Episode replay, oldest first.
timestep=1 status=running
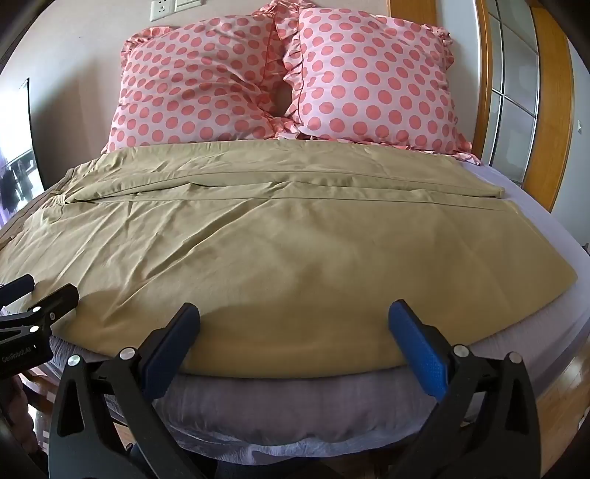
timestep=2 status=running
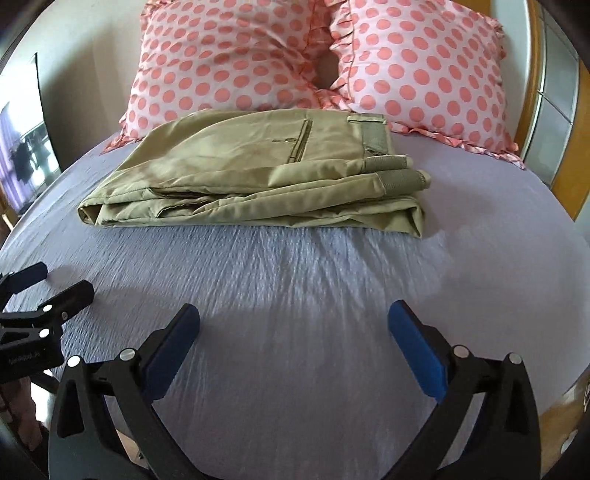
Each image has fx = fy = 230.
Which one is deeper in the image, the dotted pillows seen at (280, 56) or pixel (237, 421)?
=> dotted pillows seen at (280, 56)
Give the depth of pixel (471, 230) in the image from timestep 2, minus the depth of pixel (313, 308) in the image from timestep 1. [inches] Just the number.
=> 1.6
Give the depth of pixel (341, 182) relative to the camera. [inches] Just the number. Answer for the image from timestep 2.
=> 5.2
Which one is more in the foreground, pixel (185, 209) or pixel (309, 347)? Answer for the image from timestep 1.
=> pixel (309, 347)
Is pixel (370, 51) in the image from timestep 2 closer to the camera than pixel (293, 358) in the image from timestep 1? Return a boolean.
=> false
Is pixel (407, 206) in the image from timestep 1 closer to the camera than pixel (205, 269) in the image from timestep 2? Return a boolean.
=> false
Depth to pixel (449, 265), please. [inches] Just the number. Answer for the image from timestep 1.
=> 5.3
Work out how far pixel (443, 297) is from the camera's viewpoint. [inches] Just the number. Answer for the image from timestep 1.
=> 4.4
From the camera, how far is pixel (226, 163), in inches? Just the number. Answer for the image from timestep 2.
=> 6.9
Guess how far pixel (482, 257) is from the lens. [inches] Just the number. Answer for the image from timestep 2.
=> 5.2
